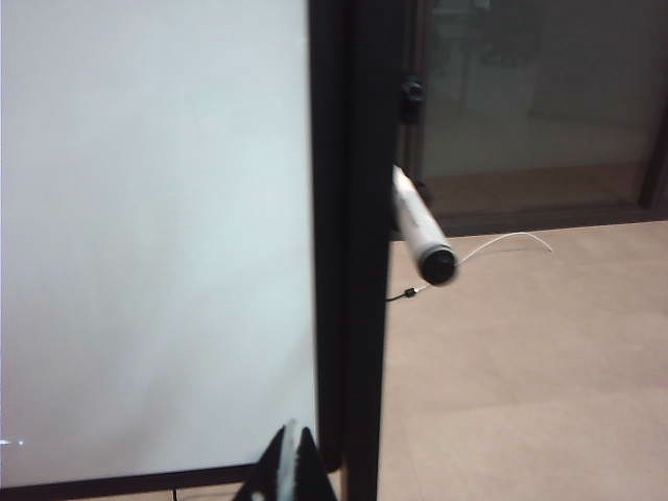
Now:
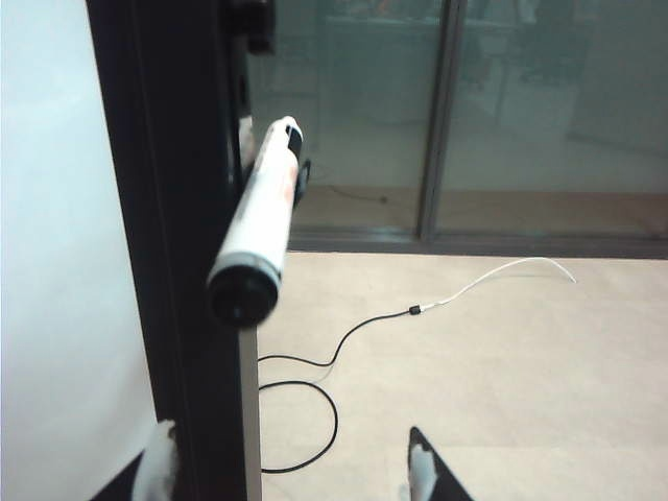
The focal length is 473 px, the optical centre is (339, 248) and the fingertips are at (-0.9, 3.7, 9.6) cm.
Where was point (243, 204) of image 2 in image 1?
[408, 217]
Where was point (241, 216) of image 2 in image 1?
[416, 224]
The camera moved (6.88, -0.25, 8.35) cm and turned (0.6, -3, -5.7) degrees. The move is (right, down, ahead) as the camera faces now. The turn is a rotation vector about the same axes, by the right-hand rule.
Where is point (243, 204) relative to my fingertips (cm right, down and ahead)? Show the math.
In image 1: (408, 217)
Lens distortion: small
With the camera's turn undone = (408, 217) rotated by (-0.6, 3, 5.7) degrees = (436, 230)
Parallax in x = 436 - 243 = 193 px
Pixels from centre = 436 - 339 = 97 px
Depth = (focal length * move right - pixels from centre * move ahead) / parallax = (473 * 6.88 - 97 * 8.35) / 193 = (3254.24 - 809.95) / 193 = 2444.29 / 193 = 12.7 cm
Right of the camera = (x - centre x) * depth / focal length = (243 - 339) * 12.7 / 473 = -2.6 cm
Down from the camera = (y - centre y) * depth / focal length = (204 - 248) * 12.7 / 473 = -1.2 cm
Offset = (right, down, depth) - fingertips = (-2.6, -1.2, 12.7) - (-0.9, 3.7, 9.6) = (-1.7, -4.9, 3.1) cm
Would the fingertips close on that exact spot? no
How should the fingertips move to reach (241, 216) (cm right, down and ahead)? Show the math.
In image 1: (416, 224)
Lens distortion: small
With the camera's turn undone = (416, 224) rotated by (-0.6, 3, 5.7) degrees = (443, 238)
Parallax in x = 443 - 241 = 202 px
Pixels from centre = 443 - 339 = 104 px
Depth = (focal length * move right - pixels from centre * move ahead) / parallax = (473 * 6.88 - 104 * 8.35) / 202 = (3254.24 - 868.4) / 202 = 2385.84 / 202 = 11.8 cm
Right of the camera = (x - centre x) * depth / focal length = (241 - 339) * 11.8 / 473 = -2.4 cm
Down from the camera = (y - centre y) * depth / focal length = (216 - 248) * 11.8 / 473 = -0.8 cm
Offset = (right, down, depth) - fingertips = (-2.4, -0.8, 11.8) - (-0.9, 3.7, 9.6) = (-1.5, -4.5, 2.2) cm
Would the fingertips close on that exact spot? no
